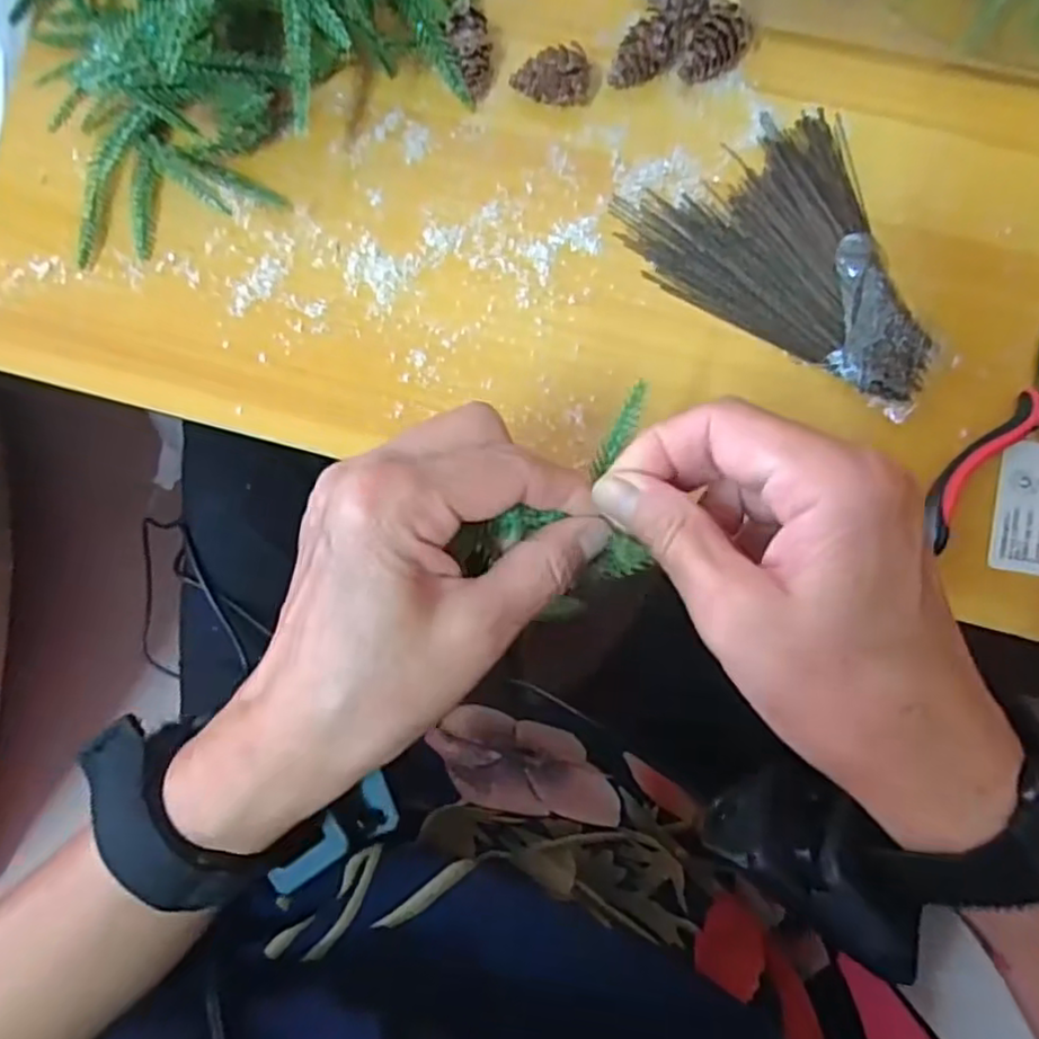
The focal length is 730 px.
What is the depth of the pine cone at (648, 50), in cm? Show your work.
Endpoints: (659, 12), (627, 88)
True size: about 3.8 cm
Size in pixels = sqrt((659 - 627)^2 + (88 - 12)^2) = 82 px
Depth = focal length * true size / size in pixels = 730 * 3.8 / 82 = 33.8 cm
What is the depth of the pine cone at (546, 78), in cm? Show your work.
Endpoints: (509, 79), (594, 79)
True size: about 3.9 cm
Size in pixels = 594 - 509 = 85 px
Depth = focal length * true size / size in pixels = 730 * 3.9 / 85 = 33.5 cm
